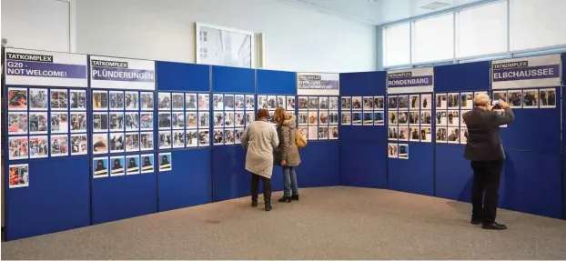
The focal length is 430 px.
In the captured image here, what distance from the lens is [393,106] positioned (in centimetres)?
723

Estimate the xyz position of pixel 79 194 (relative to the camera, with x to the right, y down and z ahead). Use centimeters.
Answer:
(-242, 76, 510)

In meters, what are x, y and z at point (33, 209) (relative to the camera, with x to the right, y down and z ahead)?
(-2.76, 0.87, 4.73)

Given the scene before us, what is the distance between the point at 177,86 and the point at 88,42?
5.43 ft

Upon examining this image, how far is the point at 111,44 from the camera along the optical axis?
6.69 m

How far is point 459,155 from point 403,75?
159cm

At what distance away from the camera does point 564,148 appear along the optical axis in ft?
17.5

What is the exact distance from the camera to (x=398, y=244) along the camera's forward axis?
172 inches

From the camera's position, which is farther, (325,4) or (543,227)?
(325,4)

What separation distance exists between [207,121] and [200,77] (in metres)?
0.65

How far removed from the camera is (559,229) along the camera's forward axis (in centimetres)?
488

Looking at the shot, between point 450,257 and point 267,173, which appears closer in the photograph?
point 450,257

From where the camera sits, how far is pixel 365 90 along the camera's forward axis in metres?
7.52

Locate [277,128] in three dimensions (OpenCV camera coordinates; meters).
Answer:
(-0.08, -0.03, 6.46)

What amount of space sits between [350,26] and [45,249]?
837 centimetres

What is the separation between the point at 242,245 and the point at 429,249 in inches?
72.8

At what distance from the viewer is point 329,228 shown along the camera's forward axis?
495 cm

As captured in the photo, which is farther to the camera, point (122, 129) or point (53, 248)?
point (122, 129)

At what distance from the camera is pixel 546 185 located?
549 cm

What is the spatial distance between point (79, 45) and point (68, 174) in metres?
2.29

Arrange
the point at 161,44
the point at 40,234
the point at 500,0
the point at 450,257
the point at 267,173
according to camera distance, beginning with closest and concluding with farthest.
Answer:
the point at 450,257
the point at 40,234
the point at 267,173
the point at 161,44
the point at 500,0

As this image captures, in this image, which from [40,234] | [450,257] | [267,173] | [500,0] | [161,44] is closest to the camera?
[450,257]

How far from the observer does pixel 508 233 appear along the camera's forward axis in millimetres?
4719
